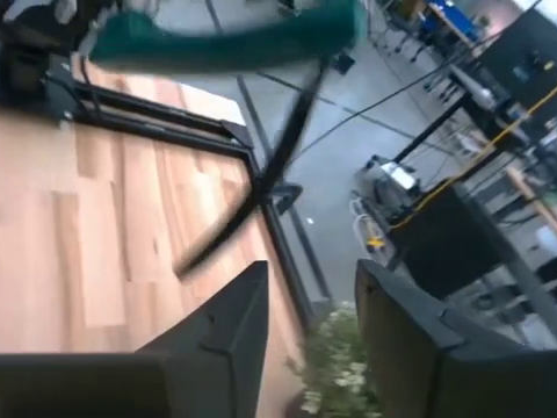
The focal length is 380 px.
The spot at (289, 102) lies at roughly 309.2 cm from the camera.
The photo places the spot at (428, 89) at a depth of 644.8 cm.
The Euclidean distance from the spot at (217, 201) to the spot at (320, 17) measures 52.7 cm.
